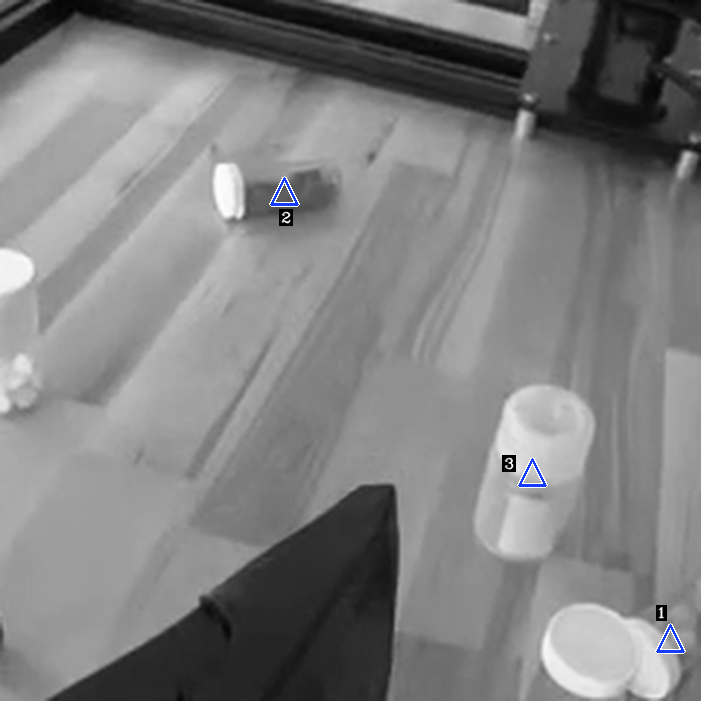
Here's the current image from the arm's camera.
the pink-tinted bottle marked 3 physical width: 1.3 in.
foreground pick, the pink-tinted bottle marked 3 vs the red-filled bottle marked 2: The pink-tinted bottle.
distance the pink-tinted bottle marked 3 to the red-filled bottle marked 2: 9.6 in.
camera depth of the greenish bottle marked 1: 12.6 in.
